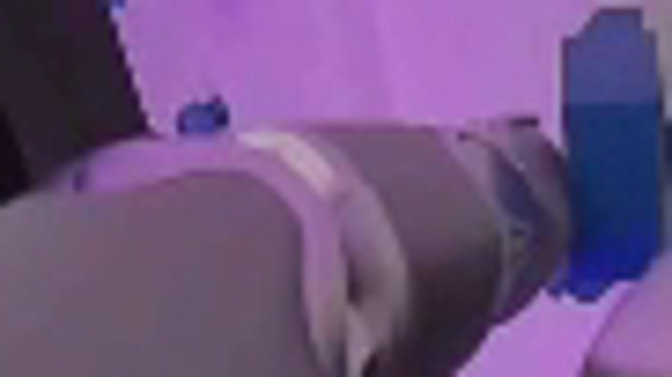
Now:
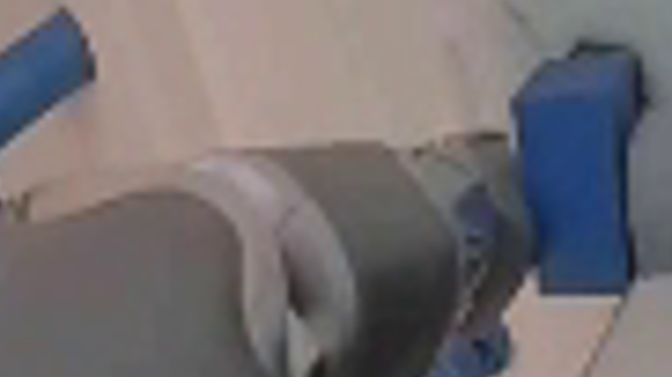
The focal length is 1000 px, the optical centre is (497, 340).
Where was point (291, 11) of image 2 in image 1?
out of view
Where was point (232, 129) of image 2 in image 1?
out of view
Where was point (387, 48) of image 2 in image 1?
out of view
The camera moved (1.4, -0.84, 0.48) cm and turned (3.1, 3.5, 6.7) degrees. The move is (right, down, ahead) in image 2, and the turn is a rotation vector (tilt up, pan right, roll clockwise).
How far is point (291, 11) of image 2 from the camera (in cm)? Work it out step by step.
In image 1: out of view, so can't triangulate
Estimated depth ≈ 18.0 cm
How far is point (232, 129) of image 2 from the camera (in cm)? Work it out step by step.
In image 1: out of view, so can't triangulate
Estimated depth ≈ 21.5 cm
